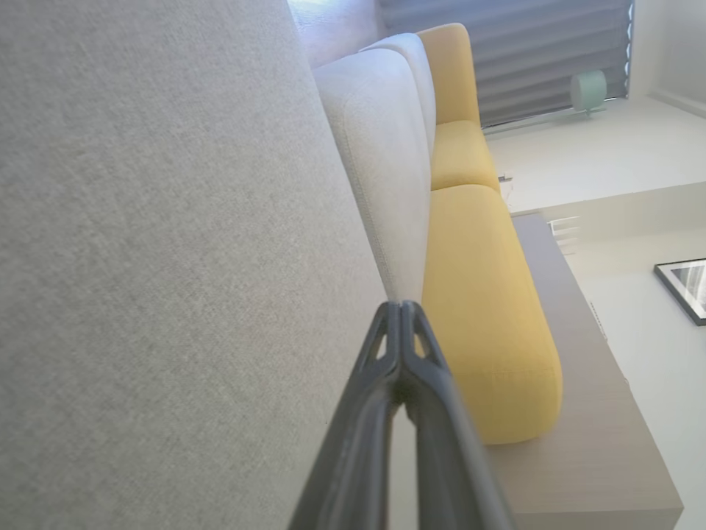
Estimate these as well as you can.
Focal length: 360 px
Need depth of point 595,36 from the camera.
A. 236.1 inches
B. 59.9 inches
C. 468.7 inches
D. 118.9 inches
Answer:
D
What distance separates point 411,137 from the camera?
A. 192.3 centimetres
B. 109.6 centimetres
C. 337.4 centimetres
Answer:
B
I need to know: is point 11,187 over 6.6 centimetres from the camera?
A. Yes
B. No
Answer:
A
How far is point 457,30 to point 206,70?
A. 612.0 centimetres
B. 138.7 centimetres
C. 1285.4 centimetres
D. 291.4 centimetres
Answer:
D
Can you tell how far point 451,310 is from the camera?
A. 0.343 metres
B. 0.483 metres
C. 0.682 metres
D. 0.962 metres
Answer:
D
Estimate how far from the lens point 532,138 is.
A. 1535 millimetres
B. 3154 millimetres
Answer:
B
